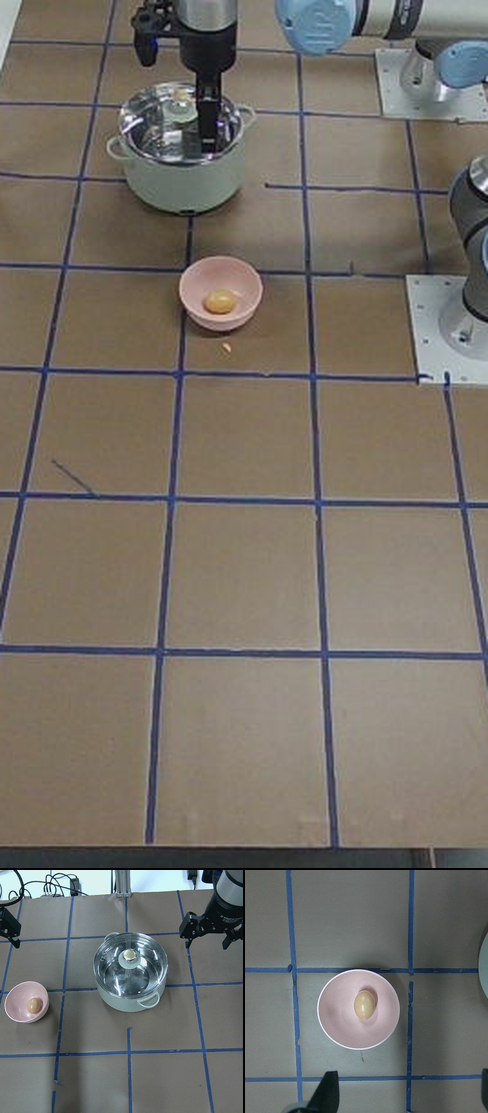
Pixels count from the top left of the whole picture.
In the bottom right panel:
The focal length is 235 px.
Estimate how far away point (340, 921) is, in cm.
47.2
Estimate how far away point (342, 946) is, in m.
0.48
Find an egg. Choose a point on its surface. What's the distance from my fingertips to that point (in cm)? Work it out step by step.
Where the fingertips would meet: at (408, 1076), depth ≈ 16.0 cm
Egg: at (364, 1005), depth ≈ 45.7 cm
Ahead = object depth - fingertip depth = 45.7 - 16.0 = 29.7 cm
Right of the fingertips ≈ -6.3 cm
Down from the fingertips ≈ -3.2 cm
Distance = √(ahead² + right² + down²) = √(29.7² + (-6.3)² + (-3.2)²) = 30.5 cm
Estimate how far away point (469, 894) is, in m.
0.47
